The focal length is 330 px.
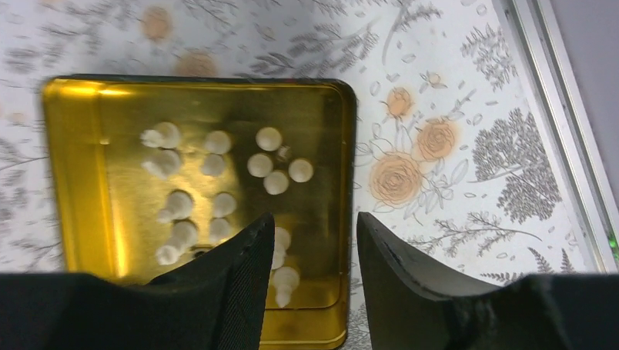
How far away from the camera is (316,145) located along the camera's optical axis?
23.4 centimetres

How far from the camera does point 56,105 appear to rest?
0.182 meters

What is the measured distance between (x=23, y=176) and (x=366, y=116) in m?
0.247

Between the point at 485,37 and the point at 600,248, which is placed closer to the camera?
the point at 485,37

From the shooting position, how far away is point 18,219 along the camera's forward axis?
24.4 centimetres

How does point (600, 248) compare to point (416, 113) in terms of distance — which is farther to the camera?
point (600, 248)

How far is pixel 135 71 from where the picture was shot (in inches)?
8.95

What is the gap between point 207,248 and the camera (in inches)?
9.73

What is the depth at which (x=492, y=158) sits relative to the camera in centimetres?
24.4

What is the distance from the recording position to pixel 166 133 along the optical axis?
0.751ft

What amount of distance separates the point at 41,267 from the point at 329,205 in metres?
0.221

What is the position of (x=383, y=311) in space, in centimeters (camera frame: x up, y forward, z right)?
(-3.7, 9.0, 2.0)

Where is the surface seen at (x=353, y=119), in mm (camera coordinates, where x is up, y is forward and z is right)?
(38, 228, 30)

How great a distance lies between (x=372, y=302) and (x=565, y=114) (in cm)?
23.1

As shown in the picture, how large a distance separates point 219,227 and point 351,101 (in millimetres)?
130

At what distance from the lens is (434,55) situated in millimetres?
229
